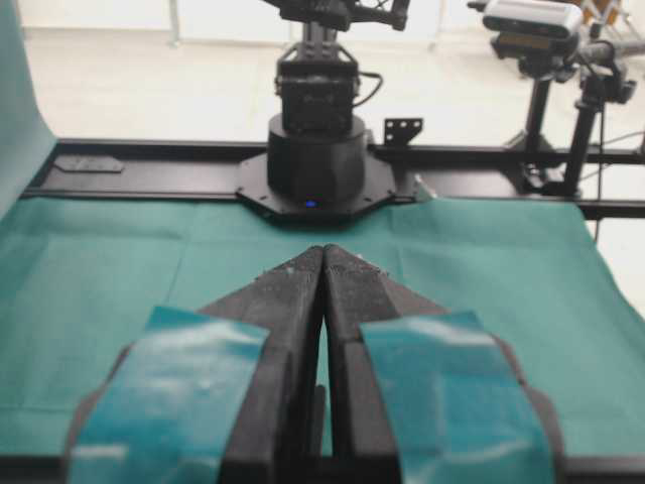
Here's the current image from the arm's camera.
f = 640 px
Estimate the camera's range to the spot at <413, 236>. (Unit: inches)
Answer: about 29.0 inches
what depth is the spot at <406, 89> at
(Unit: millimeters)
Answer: about 3627 millimeters
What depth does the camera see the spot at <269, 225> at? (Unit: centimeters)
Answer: about 75.5 centimeters
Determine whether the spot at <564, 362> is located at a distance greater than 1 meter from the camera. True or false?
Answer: false
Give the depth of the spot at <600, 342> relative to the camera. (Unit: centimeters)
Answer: about 58.2 centimeters
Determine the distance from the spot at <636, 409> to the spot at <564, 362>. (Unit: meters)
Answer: about 0.068 meters
